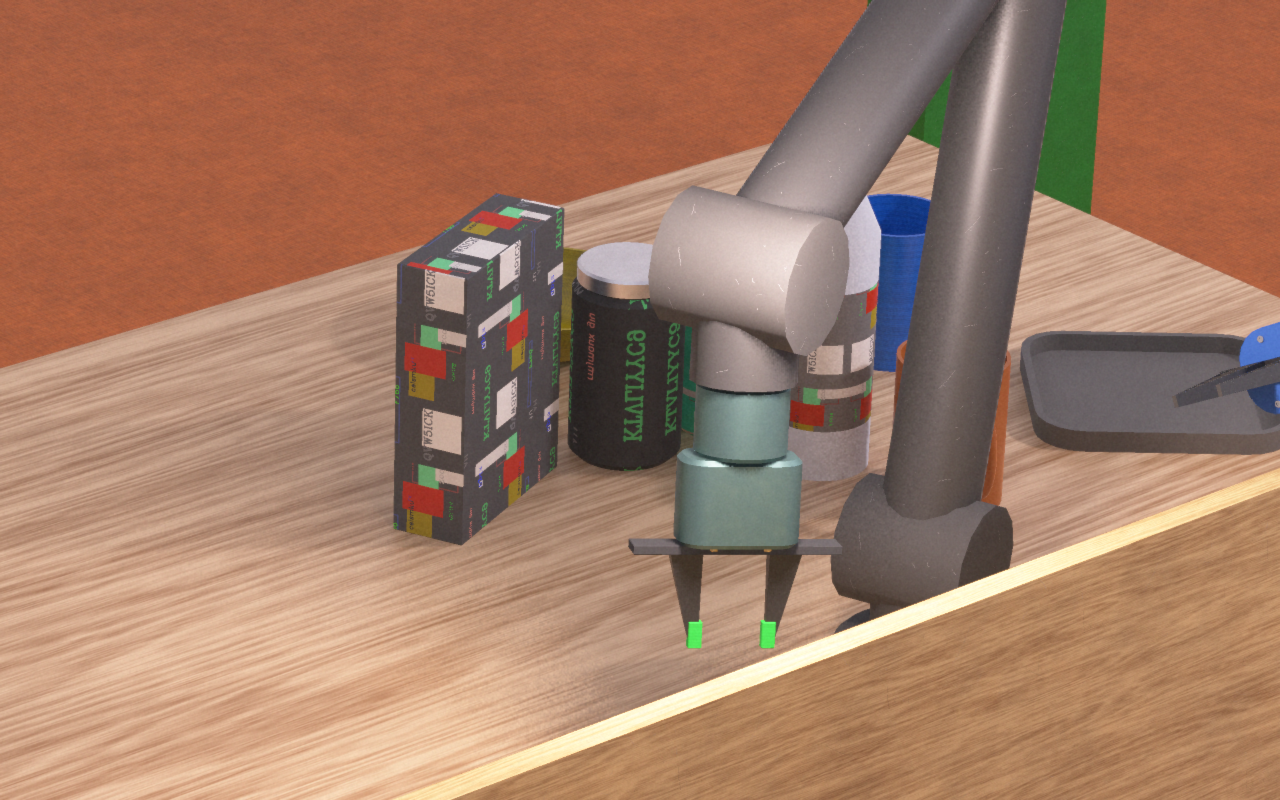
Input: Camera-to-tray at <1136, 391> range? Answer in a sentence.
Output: It's 4.0 m away.
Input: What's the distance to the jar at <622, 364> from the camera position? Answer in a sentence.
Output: The jar at <622, 364> sits about 3.8 m away.
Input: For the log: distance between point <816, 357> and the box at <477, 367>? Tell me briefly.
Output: Roughly 0.3 m in a straight line.
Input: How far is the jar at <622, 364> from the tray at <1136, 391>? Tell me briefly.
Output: Around 0.4 m, point to point.
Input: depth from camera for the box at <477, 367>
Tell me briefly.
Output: Depth: 3.6 m.
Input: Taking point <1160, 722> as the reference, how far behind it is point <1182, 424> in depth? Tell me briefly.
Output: Approximately 0.6 m.
